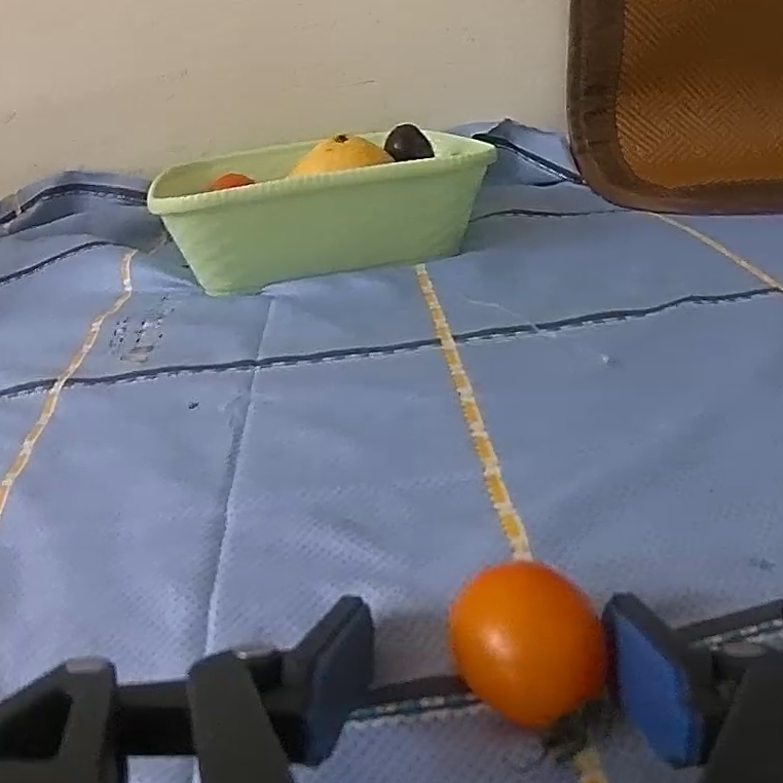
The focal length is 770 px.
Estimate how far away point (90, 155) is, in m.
0.443
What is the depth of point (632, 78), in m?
0.508
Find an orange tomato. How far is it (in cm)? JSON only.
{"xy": [526, 640], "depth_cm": 13.1}
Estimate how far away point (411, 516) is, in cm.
19.9
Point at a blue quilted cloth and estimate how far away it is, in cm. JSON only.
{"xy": [272, 474], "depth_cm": 21.7}
